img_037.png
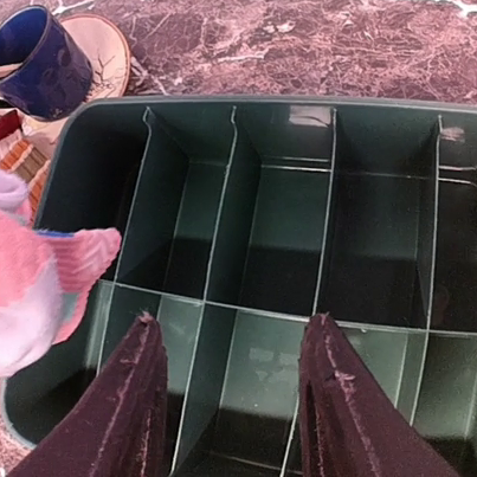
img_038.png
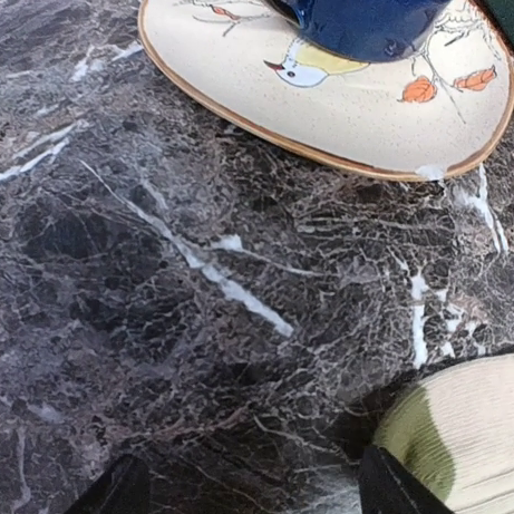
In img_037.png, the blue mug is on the left.
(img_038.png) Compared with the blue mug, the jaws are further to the left in the image.
